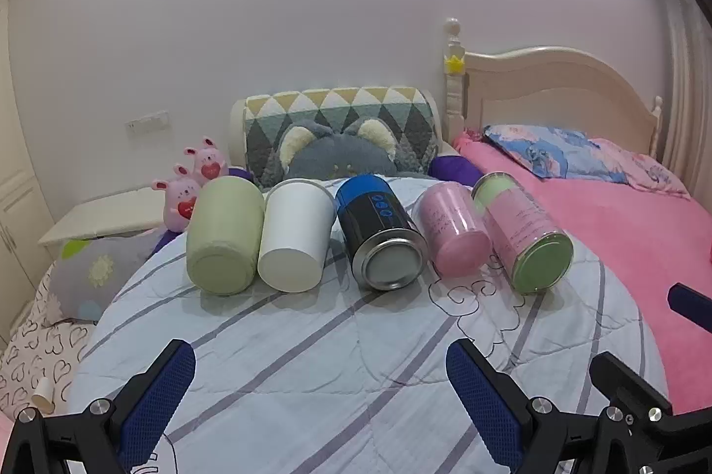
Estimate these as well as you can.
Q: Would a person facing the camera see the pink cup at (452, 226) to the left of the white cup at (299, 206)?
A: Yes.
Q: Sweeping your eyes right to left across the picture, which one do you see second, the pale green cup at (225, 226) or the pink cup at (452, 226)?
A: The pale green cup.
